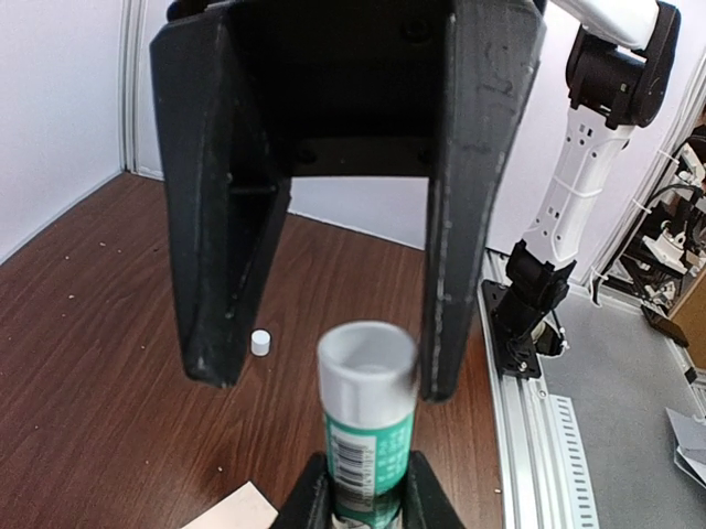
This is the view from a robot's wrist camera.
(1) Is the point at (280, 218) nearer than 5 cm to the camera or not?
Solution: no
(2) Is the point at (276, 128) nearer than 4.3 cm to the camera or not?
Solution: no
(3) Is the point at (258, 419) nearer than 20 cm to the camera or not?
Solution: no
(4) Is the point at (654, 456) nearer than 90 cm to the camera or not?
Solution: yes
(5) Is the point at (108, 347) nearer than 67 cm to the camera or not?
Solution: yes
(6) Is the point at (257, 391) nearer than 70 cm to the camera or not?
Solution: yes
